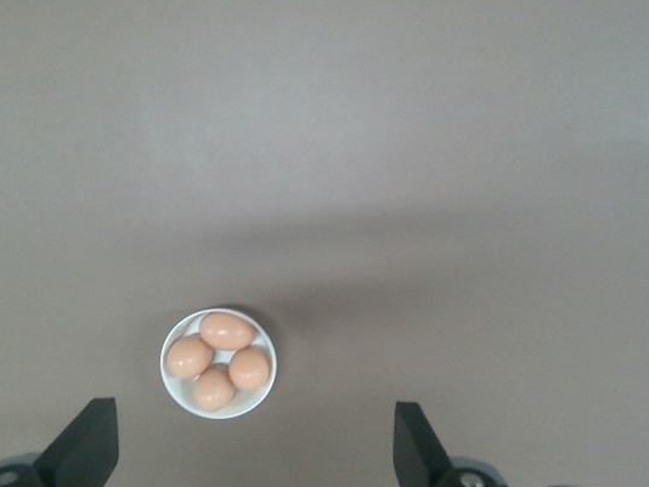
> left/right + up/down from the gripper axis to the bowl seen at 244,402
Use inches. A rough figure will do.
1 inch left, 6 inches down
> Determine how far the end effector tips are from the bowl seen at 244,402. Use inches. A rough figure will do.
14 inches
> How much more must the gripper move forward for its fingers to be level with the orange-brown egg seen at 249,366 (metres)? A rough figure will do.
0.31 metres
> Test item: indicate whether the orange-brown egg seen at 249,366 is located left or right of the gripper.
Left
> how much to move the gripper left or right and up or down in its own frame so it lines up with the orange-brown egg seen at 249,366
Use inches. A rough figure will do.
1 inch to the left; 4 inches down
